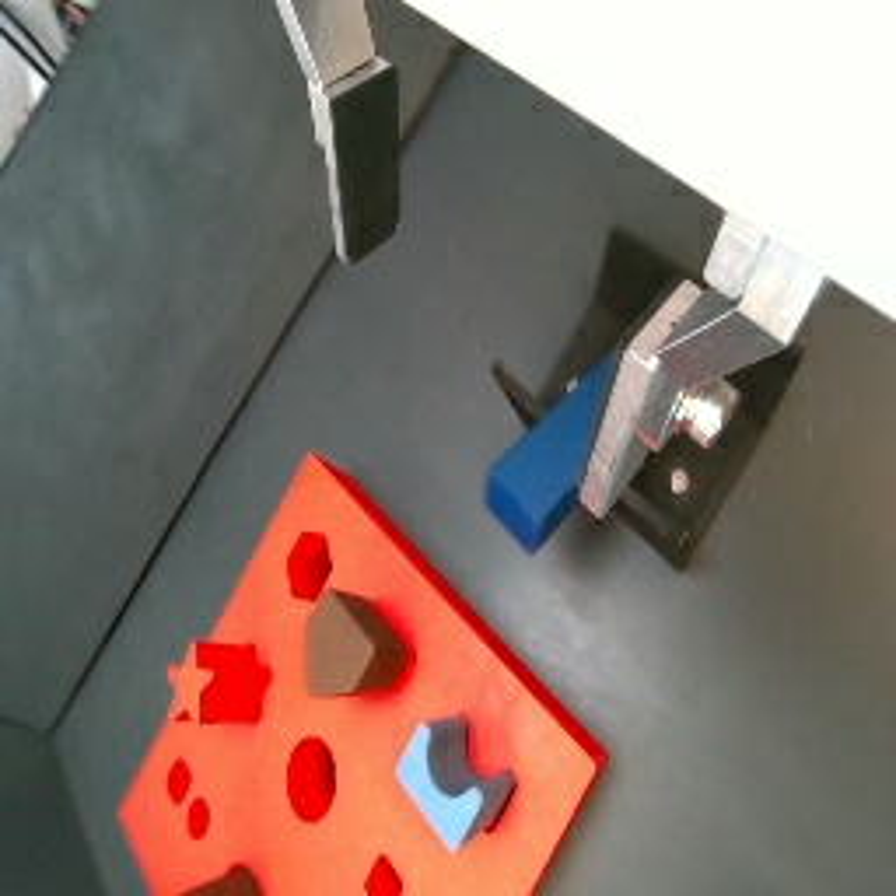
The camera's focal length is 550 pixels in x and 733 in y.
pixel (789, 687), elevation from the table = 0 millimetres
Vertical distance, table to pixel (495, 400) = 0 millimetres
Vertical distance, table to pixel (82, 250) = 116 millimetres
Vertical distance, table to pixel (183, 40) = 125 millimetres
